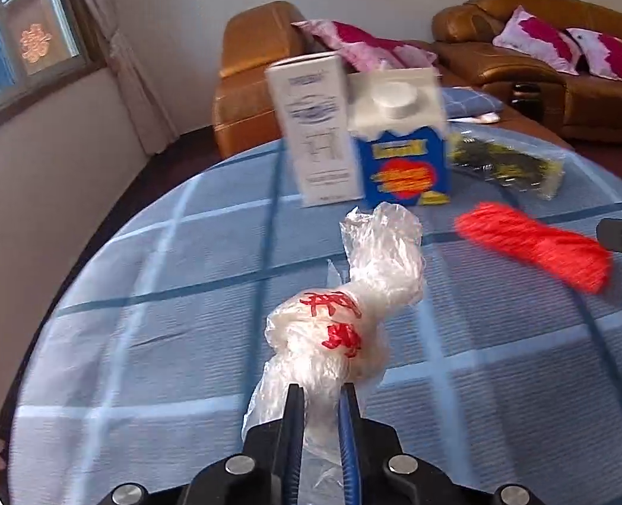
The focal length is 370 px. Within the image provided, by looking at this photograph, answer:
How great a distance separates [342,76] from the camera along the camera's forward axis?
0.256m

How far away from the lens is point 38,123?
128.3 centimetres

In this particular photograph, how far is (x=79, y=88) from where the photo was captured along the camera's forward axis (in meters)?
1.580

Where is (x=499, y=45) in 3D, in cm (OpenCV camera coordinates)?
(102.2, -120.1, 161.6)

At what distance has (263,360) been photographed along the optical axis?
0.687 ft

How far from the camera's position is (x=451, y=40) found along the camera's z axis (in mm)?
1865

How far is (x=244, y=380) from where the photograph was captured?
0.657 feet

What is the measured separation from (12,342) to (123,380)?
1285mm

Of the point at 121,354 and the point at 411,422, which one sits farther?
the point at 121,354

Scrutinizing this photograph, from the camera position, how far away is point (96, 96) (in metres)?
1.735

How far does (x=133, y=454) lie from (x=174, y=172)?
7.494 feet

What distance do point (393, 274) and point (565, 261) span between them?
0.449 feet

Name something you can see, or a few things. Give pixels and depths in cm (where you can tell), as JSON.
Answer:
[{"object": "knotted clear plastic bag", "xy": [348, 313]}, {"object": "blue carton", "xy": [405, 140], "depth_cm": 26.7}, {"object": "dark wrapper", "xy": [508, 164], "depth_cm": 29.9}, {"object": "white carton", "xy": [313, 132], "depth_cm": 28.6}]

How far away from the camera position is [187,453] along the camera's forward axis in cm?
16.8

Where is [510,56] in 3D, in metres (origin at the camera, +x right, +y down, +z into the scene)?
(0.961, -1.019, 1.435)

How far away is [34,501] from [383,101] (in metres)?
0.368

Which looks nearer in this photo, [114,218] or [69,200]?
[69,200]

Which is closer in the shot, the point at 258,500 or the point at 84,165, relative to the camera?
the point at 258,500
